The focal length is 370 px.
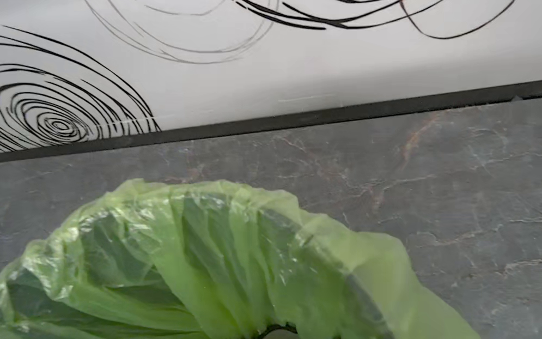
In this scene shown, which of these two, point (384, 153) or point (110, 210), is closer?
point (110, 210)

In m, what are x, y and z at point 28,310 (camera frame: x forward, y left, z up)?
(0.168, 0.104, -0.057)

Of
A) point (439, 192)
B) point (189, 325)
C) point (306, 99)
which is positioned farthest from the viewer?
point (306, 99)

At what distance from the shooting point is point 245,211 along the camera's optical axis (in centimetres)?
14.4

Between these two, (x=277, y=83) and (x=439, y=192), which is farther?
(x=277, y=83)

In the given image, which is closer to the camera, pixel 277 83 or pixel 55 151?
pixel 277 83

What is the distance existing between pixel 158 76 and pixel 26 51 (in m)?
0.146

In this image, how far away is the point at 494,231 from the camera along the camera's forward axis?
337mm

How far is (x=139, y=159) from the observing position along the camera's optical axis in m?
0.522

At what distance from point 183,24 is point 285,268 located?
34.0 cm

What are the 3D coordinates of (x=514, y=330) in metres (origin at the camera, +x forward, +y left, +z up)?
(0.293, -0.215, -0.132)

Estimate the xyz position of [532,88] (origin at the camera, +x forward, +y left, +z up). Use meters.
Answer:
(0.415, -0.318, 0.092)

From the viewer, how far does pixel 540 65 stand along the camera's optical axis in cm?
40.4

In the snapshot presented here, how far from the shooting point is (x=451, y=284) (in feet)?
1.069

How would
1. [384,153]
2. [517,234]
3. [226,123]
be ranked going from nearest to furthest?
1. [517,234]
2. [384,153]
3. [226,123]

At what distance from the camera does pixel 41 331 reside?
0.173 metres

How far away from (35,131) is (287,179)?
0.410 metres

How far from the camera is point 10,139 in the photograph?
0.619 m

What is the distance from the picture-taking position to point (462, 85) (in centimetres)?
43.9

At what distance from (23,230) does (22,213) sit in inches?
1.07

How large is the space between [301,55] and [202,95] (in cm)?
14.6

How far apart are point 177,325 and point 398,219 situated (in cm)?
24.9

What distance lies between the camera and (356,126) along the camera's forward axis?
1.459 ft
